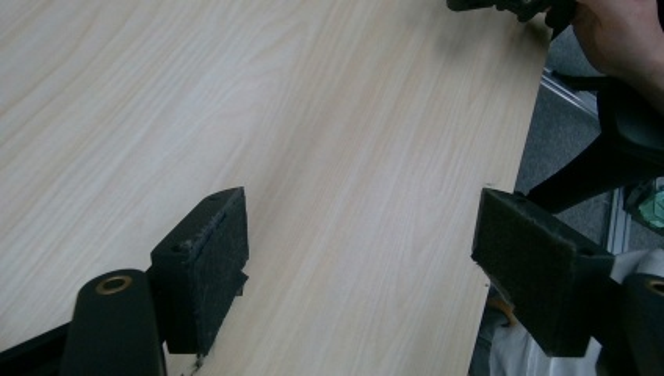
depth check: the point at (116, 80) beyond the point at (28, 296)?
Yes
Between the point at (28, 296) and the point at (506, 287), how far is it? Answer in a sentence.
Between the point at (506, 287) and the point at (28, 296), the distance is 25.3 cm.
How far away does the point at (506, 287) sit from the point where this was shot? Answer in a sentence.
In camera coordinates, the point at (506, 287) has a depth of 8.6 cm.
How far is the point at (320, 231) from where the picture was taken? Answer in a sentence.
Along the camera's viewing axis, the point at (320, 231) is 25.6 cm out.
Say which is nearer to the lens: the point at (451, 49) or the point at (74, 152). Answer in a sentence.
Of the point at (451, 49) and the point at (74, 152), nearest the camera position is the point at (74, 152).
How far do you reckon the point at (320, 231) is from the point at (237, 334)? Answer in a sentence.
The point at (237, 334) lies at a distance from the point at (320, 231) of about 9.0 cm.
Estimate how far from the lens the point at (237, 334) is. Answer in a sentence.
From where the picture was taken, the point at (237, 334) is about 22.2 cm away.
What is the direct line distance between the point at (451, 49) and the point at (116, 80)? Answer in a sentence.
Measured in 3D, the distance from the point at (451, 49) to the point at (116, 80) is 30.4 cm.
